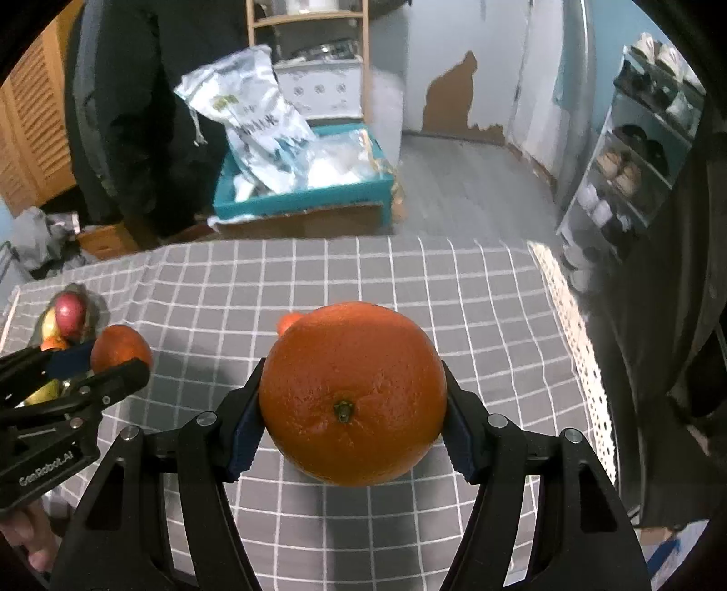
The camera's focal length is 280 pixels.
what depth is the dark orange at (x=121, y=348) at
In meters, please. 0.119
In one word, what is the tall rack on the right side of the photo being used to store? Shoes
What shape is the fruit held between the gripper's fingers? It is round and slightly flattened, like a squashed ball.
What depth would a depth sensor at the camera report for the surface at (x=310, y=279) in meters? 0.337
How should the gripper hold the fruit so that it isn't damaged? Grip it gently around its sides, with just enough force to keep it from slipping.
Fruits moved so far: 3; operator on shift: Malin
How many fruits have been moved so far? 3 fruits
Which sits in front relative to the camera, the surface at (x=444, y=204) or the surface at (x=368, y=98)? surface at (x=368, y=98)
